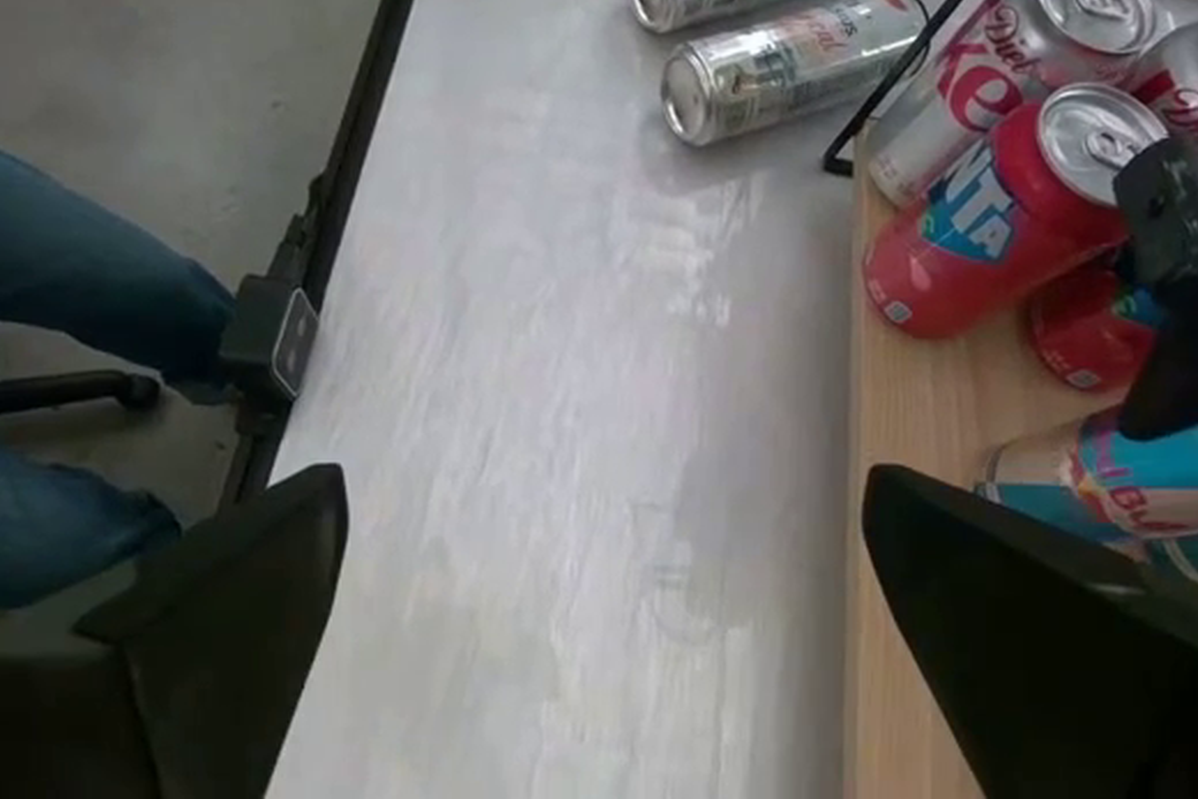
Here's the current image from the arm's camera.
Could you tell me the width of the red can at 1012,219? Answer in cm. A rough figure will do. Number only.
6
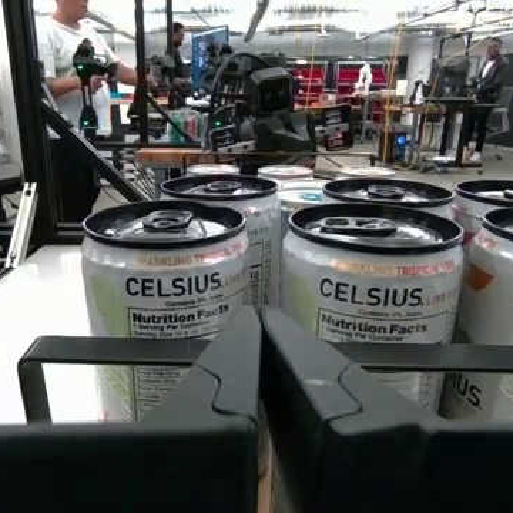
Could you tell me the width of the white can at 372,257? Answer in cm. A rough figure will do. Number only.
5
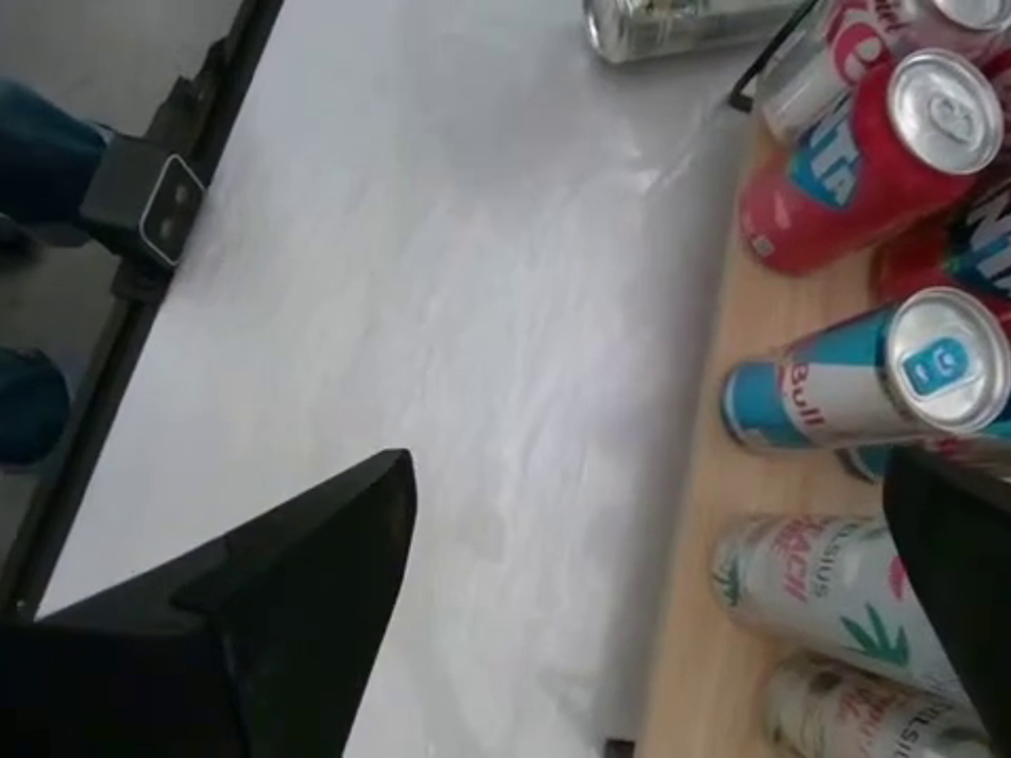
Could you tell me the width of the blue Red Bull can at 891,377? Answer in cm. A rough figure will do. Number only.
5
